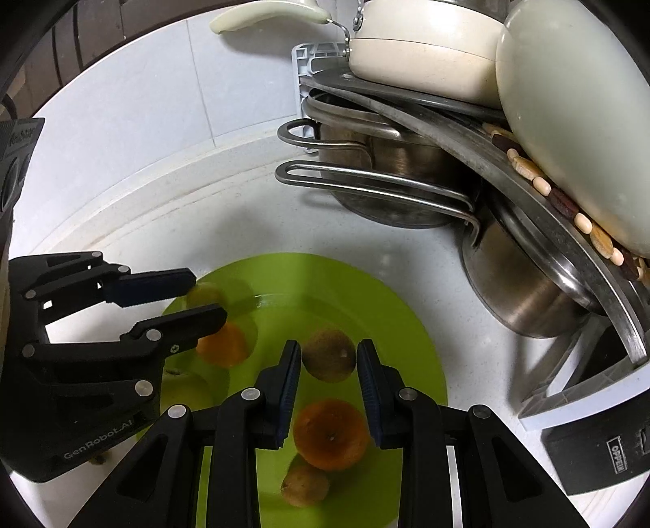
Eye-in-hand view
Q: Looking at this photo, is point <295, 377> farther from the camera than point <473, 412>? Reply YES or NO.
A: YES
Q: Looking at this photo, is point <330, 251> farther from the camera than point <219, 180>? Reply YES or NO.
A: NO
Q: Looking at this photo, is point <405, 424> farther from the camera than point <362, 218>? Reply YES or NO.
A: NO
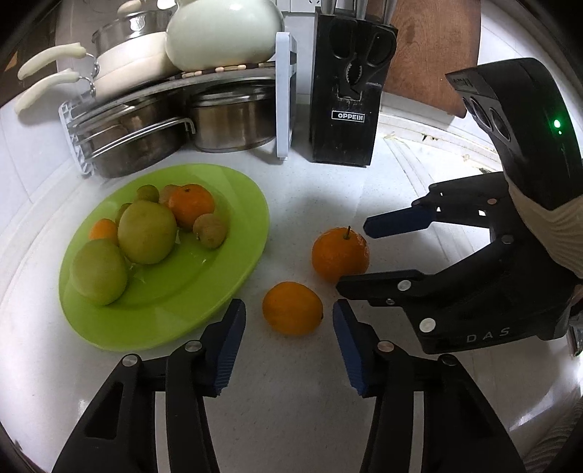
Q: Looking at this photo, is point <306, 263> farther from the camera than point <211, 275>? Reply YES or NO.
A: YES
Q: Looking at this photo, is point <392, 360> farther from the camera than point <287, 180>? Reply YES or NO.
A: NO
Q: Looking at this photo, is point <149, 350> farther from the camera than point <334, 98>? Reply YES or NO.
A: NO
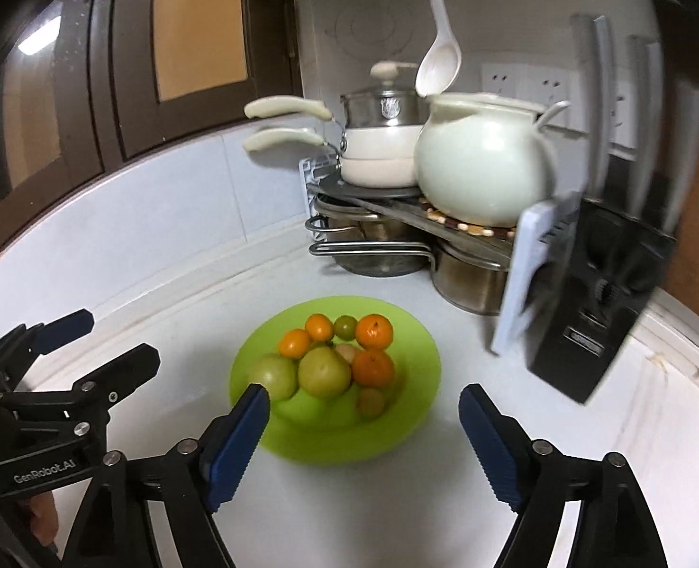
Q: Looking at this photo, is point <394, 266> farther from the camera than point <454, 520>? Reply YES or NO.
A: YES
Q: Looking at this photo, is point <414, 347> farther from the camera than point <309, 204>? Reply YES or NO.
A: NO
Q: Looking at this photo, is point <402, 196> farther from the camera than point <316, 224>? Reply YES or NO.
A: NO
